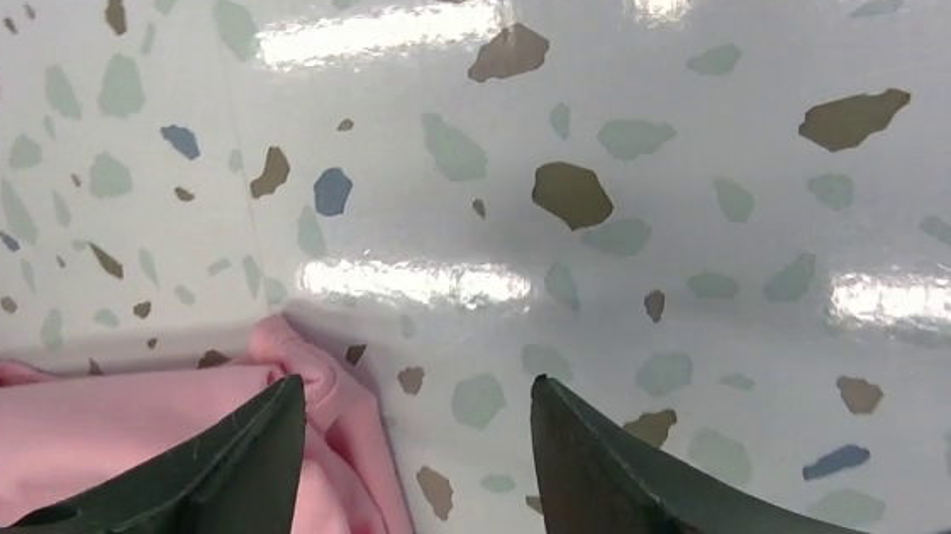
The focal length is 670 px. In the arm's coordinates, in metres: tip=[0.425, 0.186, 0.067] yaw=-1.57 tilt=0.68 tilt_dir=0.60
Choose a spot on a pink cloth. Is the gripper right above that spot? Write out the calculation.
Pink cloth: pixel (11, 438)
Going straight down, the gripper lands at: (490, 324)
Offset right in the picture ≈ -0.167 m
Offset up in the picture ≈ -0.056 m
Picture right, in the arm's axes = (cos(yaw), sin(yaw)) = (cos(-1.57), sin(-1.57)) = (0.001, -1.000)
Picture up, in the arm's axes = (-sin(yaw), cos(yaw)) = (1.000, 0.001)
Move = offset right · picture right + offset up · picture up = -0.167 · (0.001, -1.000) + (-0.056) · (1.000, 0.001) = (-0.056, 0.167) m
Target = tip + move = (0.425, 0.186) + (-0.056, 0.167) = (0.369, 0.353) m
Distance to move = √((-0.056)² + 0.167²) = 0.176 m
Lined up (within 0.02 m)? 0.176 ≥ 0.02, so no
